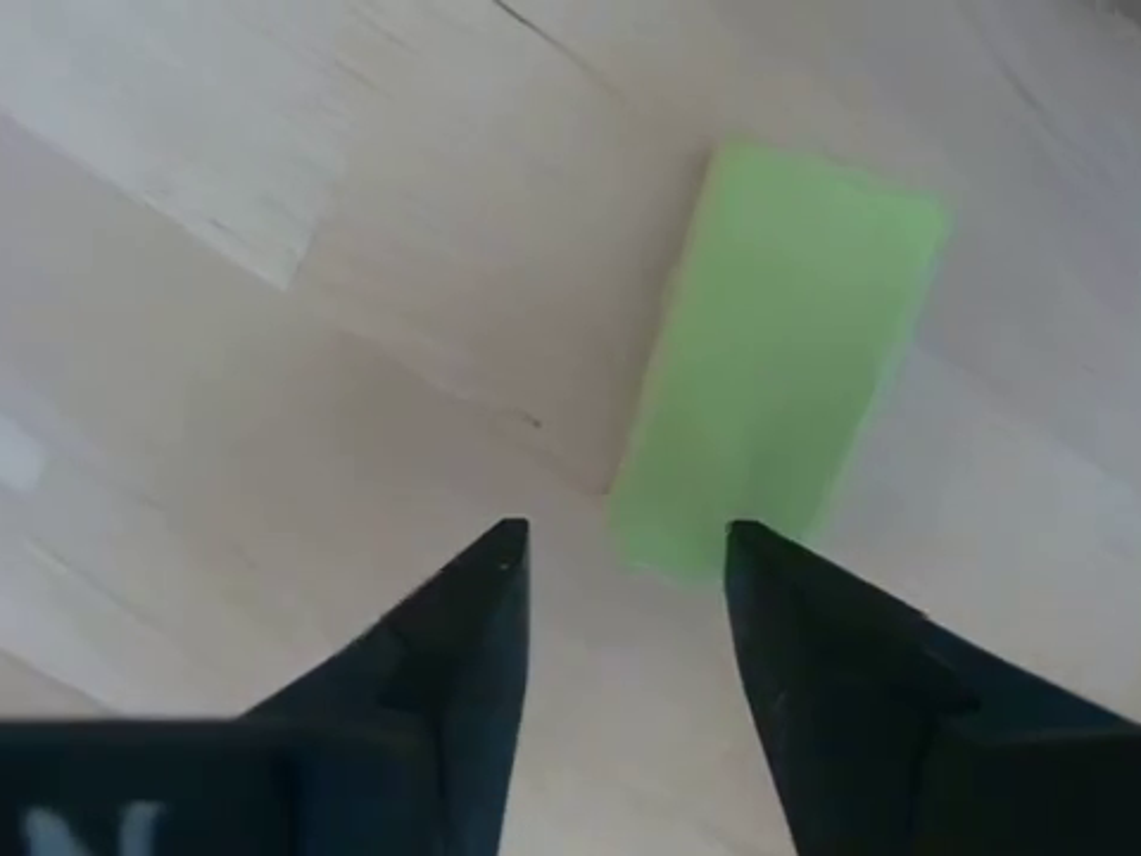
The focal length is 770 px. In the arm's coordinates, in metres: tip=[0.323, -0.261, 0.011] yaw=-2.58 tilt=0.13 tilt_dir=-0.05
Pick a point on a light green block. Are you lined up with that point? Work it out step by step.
Light green block: at (778, 357)
Going straight down, the gripper lands at: (636, 515)
Gap right in the picture ≈ 0.019 m
Gap up in the picture ≈ 0.027 m
Picture right, in the arm's axes = (cos(yaw), sin(yaw)) = (cos(-2.58), sin(-2.58)) = (-0.846, -0.533)
Picture up, in the arm's axes = (-sin(yaw), cos(yaw)) = (0.533, -0.846)
Move = gap right × picture right + gap up × picture up = 0.019 × (-0.846, -0.533) + 0.027 × (0.533, -0.846) = (-0.002, -0.033) m
Goal = tip + move = (0.323, -0.261) + (-0.002, -0.033) = (0.321, -0.294) m
Distance to move = √((-0.002)² + (-0.033)²) = 0.033 m
Lined up (within 0.02 m)? 0.033 ≥ 0.02, so no
